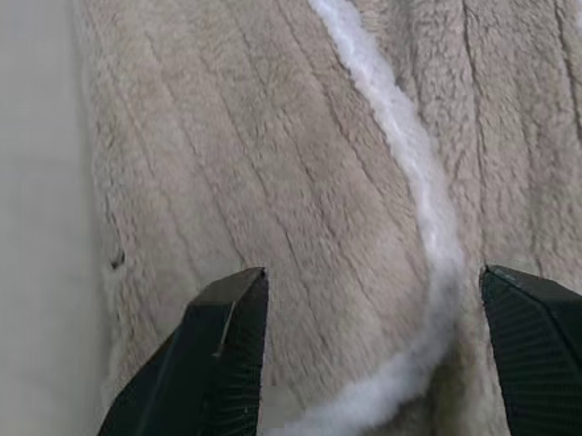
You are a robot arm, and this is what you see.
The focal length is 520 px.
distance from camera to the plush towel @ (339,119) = 12.1 centimeters.
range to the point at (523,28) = 11.7 centimeters.
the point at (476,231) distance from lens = 10.8 centimeters.
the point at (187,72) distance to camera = 13.8 centimeters.
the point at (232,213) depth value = 12.2 centimeters.
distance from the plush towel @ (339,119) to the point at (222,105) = 3.0 centimeters.
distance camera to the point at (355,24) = 12.8 centimeters.
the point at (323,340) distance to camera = 10.8 centimeters.
